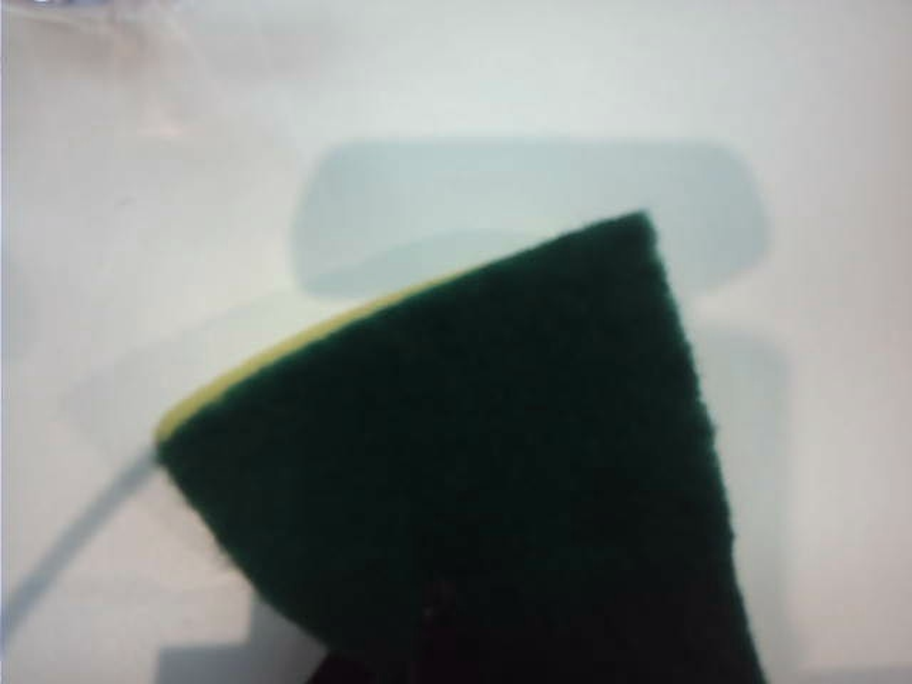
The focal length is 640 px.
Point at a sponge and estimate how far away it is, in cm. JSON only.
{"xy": [473, 459], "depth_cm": 8.6}
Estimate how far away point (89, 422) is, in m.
0.107
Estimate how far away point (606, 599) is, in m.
0.085
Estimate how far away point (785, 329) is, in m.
0.119
